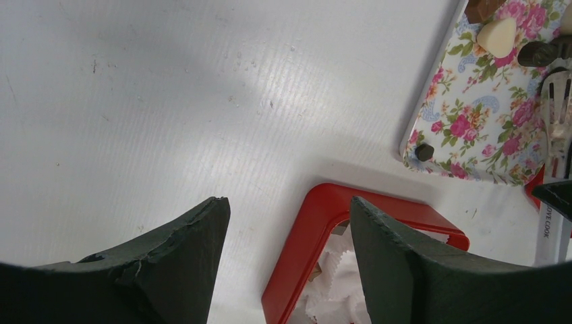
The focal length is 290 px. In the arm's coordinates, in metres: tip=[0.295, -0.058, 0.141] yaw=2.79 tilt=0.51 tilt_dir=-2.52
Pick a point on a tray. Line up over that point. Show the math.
Tray: at (477, 118)
Spot straight below the gripper: (246, 125)
Error right in the image ≈ 0.251 m
Error up in the image ≈ -0.012 m (as if seen from straight overhead; perspective puts the point's pixel above the landing spot)
Image right, in the arm's axes = (cos(yaw), sin(yaw)) = (cos(2.79), sin(2.79)) = (-0.939, 0.344)
Image up, in the arm's axes = (-sin(yaw), cos(yaw)) = (-0.344, -0.939)
Move = error right · image right + error up · image up = 0.251 · (-0.939, 0.344) + (-0.012) · (-0.344, -0.939) = (-0.232, 0.098) m
New position = tip + move = (0.295, -0.058) + (-0.232, 0.098) = (0.063, 0.040) m
Length of the move = √((-0.232)² + 0.098²) = 0.252 m
Lined up to begin with (within 0.02 m)? 0.252 ≥ 0.02, so no
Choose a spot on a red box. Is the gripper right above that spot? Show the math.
Red box: at (324, 209)
Spot straight below the gripper: (246, 125)
Error right in the image ≈ 0.061 m
Error up in the image ≈ -0.073 m
Image right, in the arm's axes = (cos(yaw), sin(yaw)) = (cos(2.79), sin(2.79)) = (-0.939, 0.344)
Image up, in the arm's axes = (-sin(yaw), cos(yaw)) = (-0.344, -0.939)
Move = error right · image right + error up · image up = 0.061 · (-0.939, 0.344) + (-0.073) · (-0.344, -0.939) = (-0.032, 0.090) m
New position = tip + move = (0.295, -0.058) + (-0.032, 0.090) = (0.263, 0.032) m
Length of the move = √((-0.032)² + 0.090²) = 0.096 m
Lined up (within 0.02 m)? 0.096 ≥ 0.02, so no
